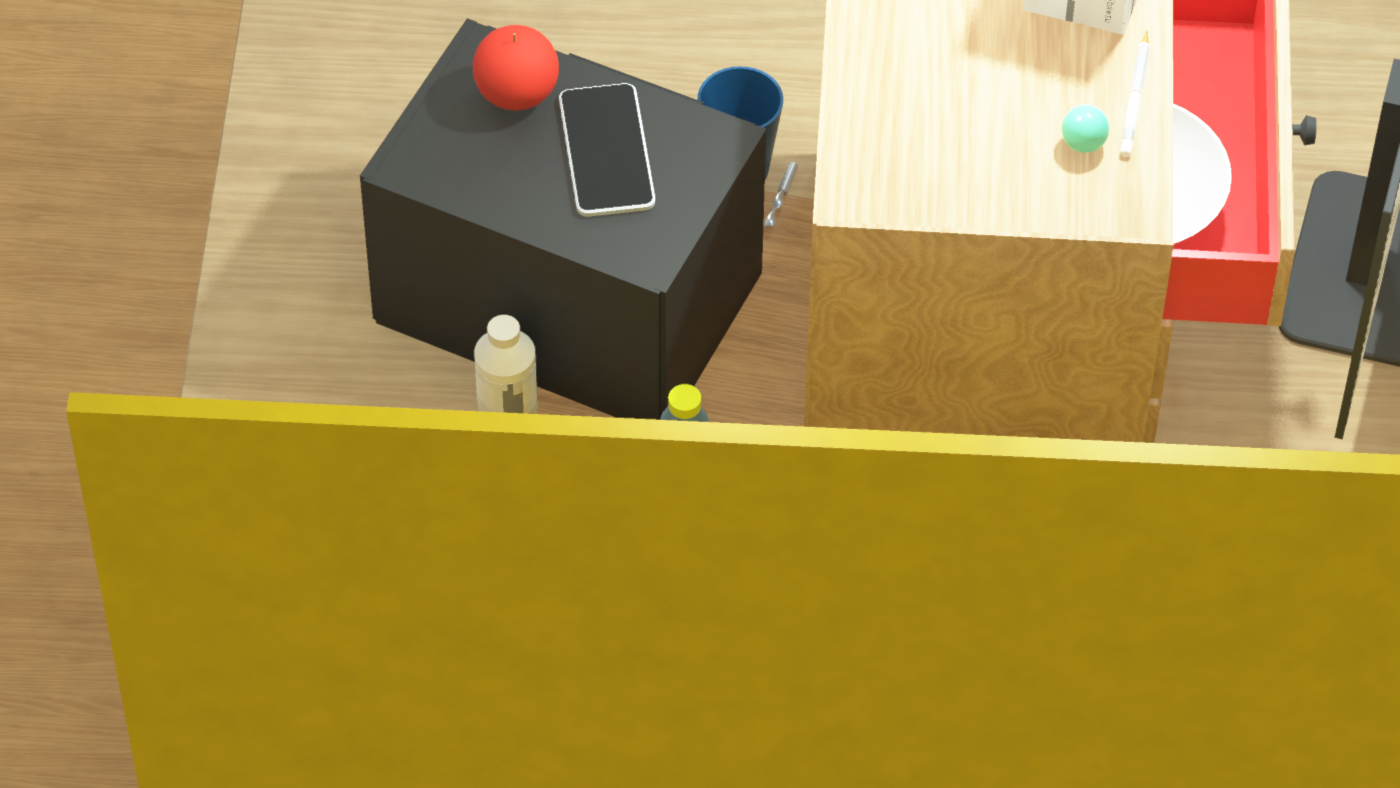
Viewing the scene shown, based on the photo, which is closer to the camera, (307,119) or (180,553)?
(180,553)

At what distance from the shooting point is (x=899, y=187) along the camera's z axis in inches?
147.96

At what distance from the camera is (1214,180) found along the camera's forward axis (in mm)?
3873

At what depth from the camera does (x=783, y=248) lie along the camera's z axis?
4180mm

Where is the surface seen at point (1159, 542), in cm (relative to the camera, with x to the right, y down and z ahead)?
(38.7, 12.5, 357.9)

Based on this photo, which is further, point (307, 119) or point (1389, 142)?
point (307, 119)

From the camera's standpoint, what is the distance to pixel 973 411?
393.7 cm

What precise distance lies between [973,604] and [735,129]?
571mm

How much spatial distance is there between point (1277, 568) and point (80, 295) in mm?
2157

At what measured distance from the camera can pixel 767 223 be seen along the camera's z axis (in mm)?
4190

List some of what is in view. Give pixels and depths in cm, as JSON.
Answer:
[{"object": "bottle", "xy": [505, 369], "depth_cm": 397.5}, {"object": "phone", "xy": [606, 150], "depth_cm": 395.9}]

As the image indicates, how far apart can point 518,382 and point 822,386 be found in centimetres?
29.2

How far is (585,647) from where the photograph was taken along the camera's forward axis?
3.757 metres

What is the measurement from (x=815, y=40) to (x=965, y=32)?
492 millimetres

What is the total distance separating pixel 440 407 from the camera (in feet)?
13.330

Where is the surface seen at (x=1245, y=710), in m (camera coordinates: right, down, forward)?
(0.486, 0.282, 3.782)

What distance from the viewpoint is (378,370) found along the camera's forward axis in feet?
13.414

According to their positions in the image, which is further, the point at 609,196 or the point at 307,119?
the point at 307,119
